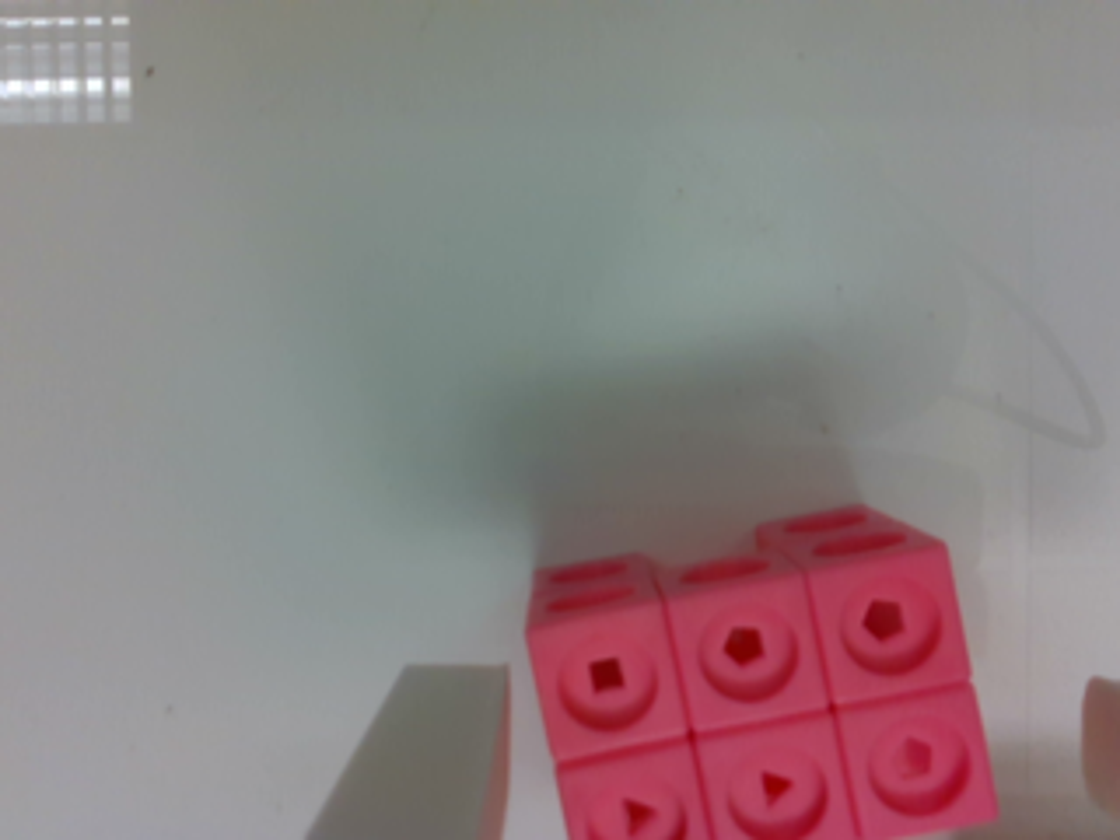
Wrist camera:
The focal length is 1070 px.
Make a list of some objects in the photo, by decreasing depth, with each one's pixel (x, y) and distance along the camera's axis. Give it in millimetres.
- pink plastic cube: [617, 568], 173 mm
- pink plastic cube: [915, 764], 151 mm
- pink plastic cube: [743, 631], 148 mm
- pink plastic cube: [764, 782], 148 mm
- pink plastic cube: [603, 663], 147 mm
- pink plastic cube: [883, 589], 147 mm
- pink plastic cube: [649, 792], 146 mm

